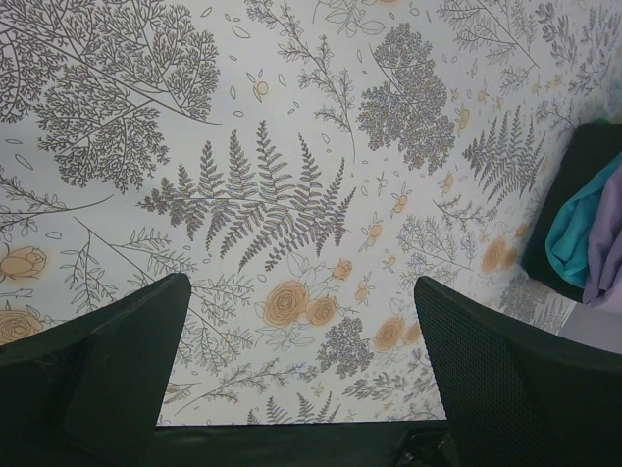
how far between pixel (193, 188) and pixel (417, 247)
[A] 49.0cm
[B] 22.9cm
B

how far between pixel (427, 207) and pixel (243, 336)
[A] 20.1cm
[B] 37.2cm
A

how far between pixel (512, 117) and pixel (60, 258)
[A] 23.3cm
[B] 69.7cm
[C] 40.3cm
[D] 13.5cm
C

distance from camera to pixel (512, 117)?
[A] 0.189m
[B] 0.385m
B

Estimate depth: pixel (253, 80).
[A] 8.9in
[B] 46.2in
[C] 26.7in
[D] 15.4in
A

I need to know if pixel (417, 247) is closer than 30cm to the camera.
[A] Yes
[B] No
B

